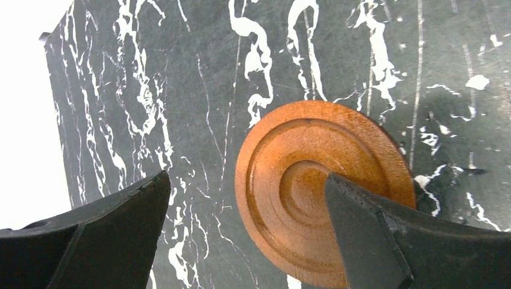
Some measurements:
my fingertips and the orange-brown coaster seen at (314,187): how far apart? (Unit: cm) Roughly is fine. The gap is 4 cm.
